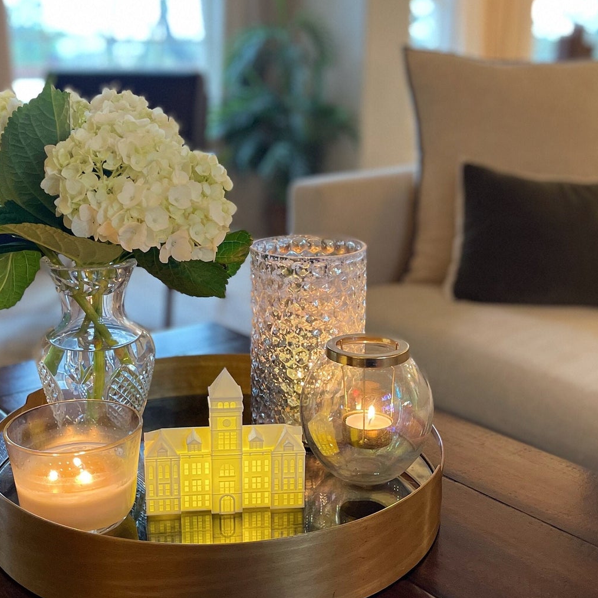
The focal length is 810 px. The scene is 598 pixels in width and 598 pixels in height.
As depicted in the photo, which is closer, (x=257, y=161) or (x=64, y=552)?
(x=64, y=552)

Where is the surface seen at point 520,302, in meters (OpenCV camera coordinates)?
(0.48, 0.01, 1.78)

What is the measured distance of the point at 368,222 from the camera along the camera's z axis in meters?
1.97

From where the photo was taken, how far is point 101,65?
13.2 feet

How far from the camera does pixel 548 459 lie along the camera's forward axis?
1.02 meters

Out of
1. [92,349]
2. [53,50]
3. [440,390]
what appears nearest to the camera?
[92,349]

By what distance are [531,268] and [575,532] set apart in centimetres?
99

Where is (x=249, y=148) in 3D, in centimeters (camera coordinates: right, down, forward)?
(-25, -77, 413)

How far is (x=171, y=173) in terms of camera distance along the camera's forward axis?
0.75 m

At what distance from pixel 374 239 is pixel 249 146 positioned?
2279mm

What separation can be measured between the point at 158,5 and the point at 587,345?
328 centimetres

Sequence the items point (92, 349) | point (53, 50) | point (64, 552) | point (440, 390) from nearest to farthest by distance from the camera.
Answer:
1. point (64, 552)
2. point (92, 349)
3. point (440, 390)
4. point (53, 50)

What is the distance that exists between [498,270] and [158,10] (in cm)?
299

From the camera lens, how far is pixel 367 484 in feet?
2.84

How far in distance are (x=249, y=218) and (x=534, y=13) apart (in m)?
2.37

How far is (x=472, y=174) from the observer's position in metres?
1.85

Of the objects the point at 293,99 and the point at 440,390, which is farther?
the point at 293,99

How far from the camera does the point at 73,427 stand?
80 centimetres

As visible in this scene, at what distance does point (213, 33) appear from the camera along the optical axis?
14.3 feet

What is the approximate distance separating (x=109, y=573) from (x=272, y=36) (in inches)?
146

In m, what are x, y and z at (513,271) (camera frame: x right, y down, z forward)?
(0.46, -0.06, 1.77)

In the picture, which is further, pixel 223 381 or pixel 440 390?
pixel 440 390

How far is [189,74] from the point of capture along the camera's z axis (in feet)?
10.3
